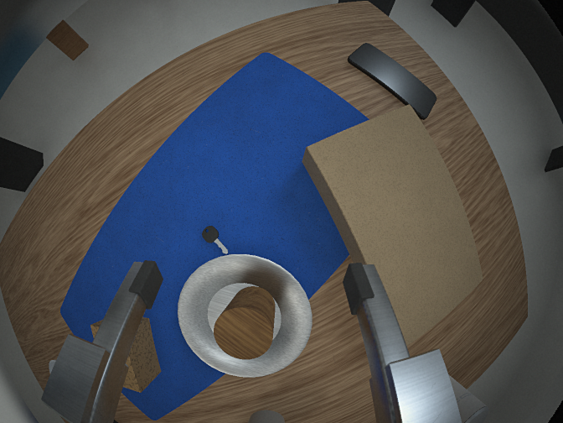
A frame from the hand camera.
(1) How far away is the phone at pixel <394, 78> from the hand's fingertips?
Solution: 347 mm
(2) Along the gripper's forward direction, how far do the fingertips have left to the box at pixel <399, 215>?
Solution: 94 mm
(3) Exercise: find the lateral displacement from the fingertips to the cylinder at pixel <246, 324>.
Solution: 6 mm left
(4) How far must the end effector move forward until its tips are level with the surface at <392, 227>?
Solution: 87 mm
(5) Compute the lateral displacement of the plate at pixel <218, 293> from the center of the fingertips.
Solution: 47 mm left
